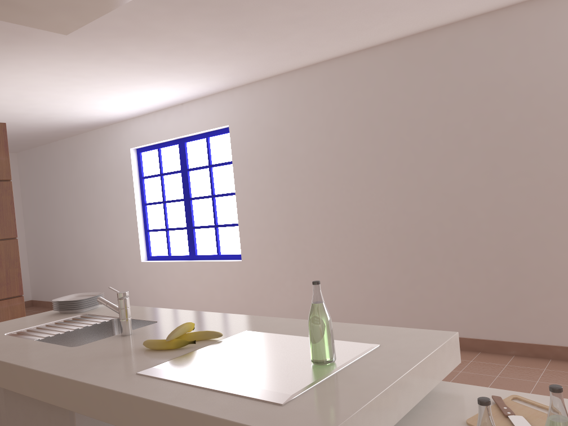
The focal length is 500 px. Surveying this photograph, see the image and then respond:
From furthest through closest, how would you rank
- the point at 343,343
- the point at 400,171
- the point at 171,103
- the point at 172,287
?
the point at 172,287
the point at 171,103
the point at 400,171
the point at 343,343

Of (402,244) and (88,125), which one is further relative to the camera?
(88,125)

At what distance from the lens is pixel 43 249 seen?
7794 mm

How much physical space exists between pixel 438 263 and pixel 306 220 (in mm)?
1303

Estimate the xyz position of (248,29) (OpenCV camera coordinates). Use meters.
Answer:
(-0.25, -1.28, 3.49)

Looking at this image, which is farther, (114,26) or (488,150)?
(488,150)

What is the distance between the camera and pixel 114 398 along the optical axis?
1356 millimetres

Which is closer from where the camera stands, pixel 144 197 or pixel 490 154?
pixel 490 154

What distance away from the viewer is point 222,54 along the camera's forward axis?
13.1 ft

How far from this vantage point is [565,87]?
335 centimetres

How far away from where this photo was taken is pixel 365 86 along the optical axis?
4241mm

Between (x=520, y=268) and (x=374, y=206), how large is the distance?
1.23 metres

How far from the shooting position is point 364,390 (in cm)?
119

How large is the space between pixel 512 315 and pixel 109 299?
202 inches

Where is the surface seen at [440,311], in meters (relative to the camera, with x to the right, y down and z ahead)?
(1.25, 0.78, 3.98)

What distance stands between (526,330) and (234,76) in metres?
3.26

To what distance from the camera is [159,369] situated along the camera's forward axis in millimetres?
1486

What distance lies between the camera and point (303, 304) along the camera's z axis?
4.80 meters

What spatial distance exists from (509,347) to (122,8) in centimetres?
348

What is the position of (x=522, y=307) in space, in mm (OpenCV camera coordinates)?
(1722, 681, 3607)

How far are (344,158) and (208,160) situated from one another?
180 centimetres

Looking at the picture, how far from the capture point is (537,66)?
344 cm

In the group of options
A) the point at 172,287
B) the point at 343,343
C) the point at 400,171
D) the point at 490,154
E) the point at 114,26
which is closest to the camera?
the point at 343,343
